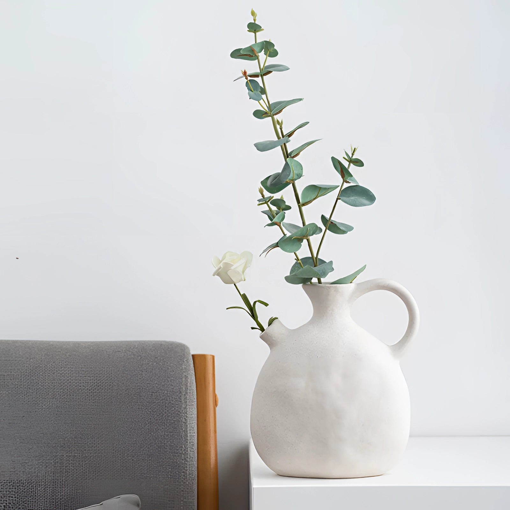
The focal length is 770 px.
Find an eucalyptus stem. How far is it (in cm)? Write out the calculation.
Pixel: (287, 156)
Opposite edges: (254, 34), (319, 281)
Apparent span = √((319 − 254)² + (281 − 34)²) = 255 px
Physical span ≈ 28.5 cm
Depth = focal length × physical span ÷ apparent span = 770 × 28.5 ÷ 255 = 86.1 cm
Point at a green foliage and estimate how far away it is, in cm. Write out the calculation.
Pixel: (294, 173)
Opposite edges: (253, 12), (335, 282)
Apparent span = √((335 − 253)² + (282 − 12)²) = 282 px
Physical span ≈ 31.2 cm
Depth = focal length × physical span ÷ apparent span = 770 × 31.2 ÷ 282 = 85.2 cm
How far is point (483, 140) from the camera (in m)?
1.116
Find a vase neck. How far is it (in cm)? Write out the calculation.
Pixel: (330, 299)
Opposite edges: (308, 298), (352, 300)
Apparent span = √((352 − 308)² + (300 − 298)²) = 44 px
Physical span ≈ 4.8 cm
Depth = focal length × physical span ÷ apparent span = 770 × 4.8 ÷ 44 = 84.0 cm
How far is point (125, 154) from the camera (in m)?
1.117
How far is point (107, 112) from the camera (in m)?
1.121
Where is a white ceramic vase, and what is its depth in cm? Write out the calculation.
Pixel: (333, 390)
Opposite edges: (311, 476), (359, 283)
Apparent span = √((359 − 311)² + (476 − 283)²) = 199 px
Physical span ≈ 21.0 cm
Depth = focal length × physical span ÷ apparent span = 770 × 21.0 ÷ 199 = 81.3 cm
